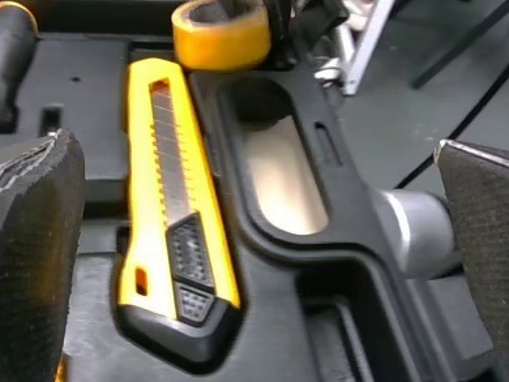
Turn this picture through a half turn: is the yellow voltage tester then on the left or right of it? Right
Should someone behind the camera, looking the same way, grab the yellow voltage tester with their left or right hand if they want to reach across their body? Right
